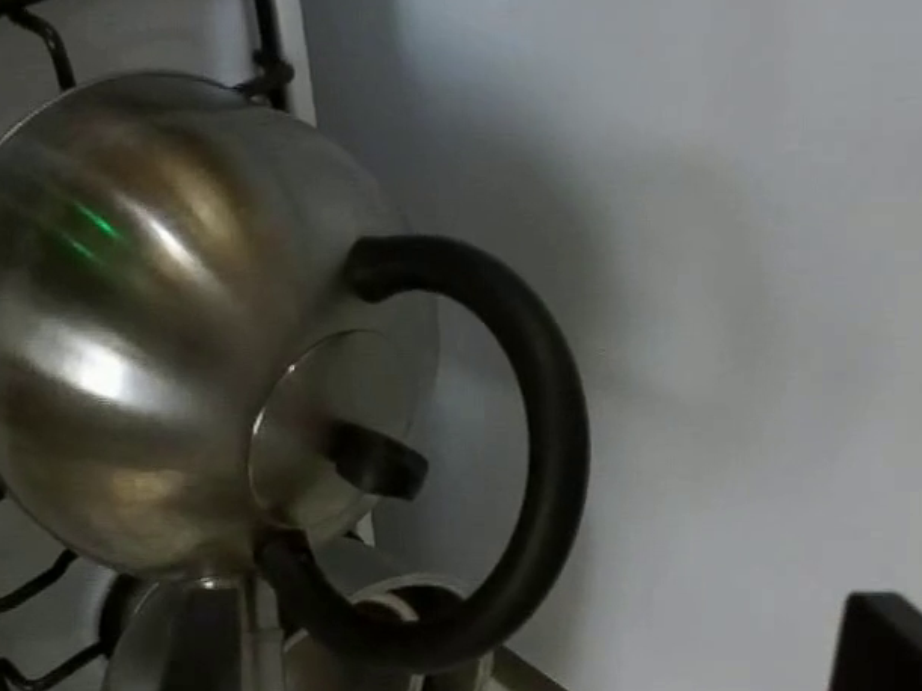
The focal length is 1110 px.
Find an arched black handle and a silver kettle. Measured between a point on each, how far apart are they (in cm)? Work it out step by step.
Arched black handle: at (399, 264), depth: about 36.9 cm
Silver kettle: at (177, 340), depth: about 36.3 cm
Offset across the image: about 7.8 cm
Depth offset = 36.9 - 36.3 = 0.6 cm
Total distance = sqrt(offset across the image^2 + depth offset^2) = sqrt(7.8^2 + 0.6^2) = 7.8 cm
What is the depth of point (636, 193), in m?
0.521
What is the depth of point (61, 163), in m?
0.376
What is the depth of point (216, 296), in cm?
36.3
